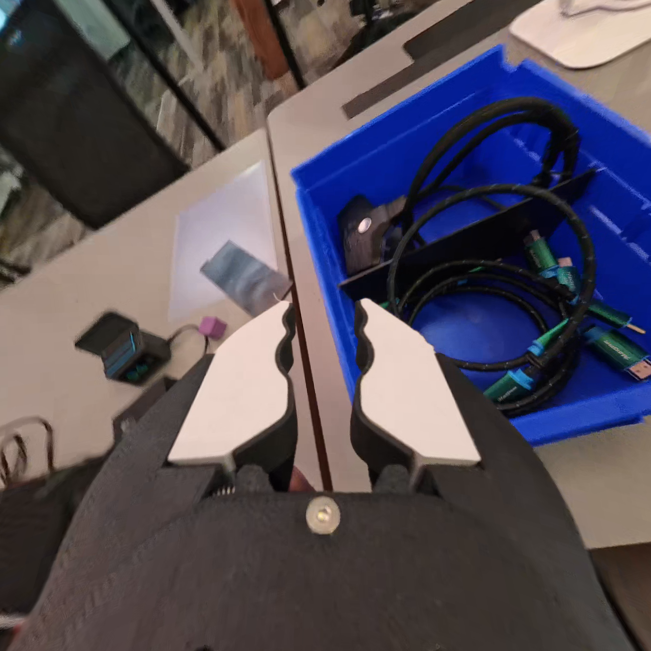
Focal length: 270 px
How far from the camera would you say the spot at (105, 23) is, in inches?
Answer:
169.5 inches
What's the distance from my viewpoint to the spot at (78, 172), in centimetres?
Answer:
84.9 centimetres
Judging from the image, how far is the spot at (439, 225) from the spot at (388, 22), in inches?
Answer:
80.1 inches
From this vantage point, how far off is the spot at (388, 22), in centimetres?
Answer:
154.3 centimetres
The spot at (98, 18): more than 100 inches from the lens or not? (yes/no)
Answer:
Yes
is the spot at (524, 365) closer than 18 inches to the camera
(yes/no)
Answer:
Yes
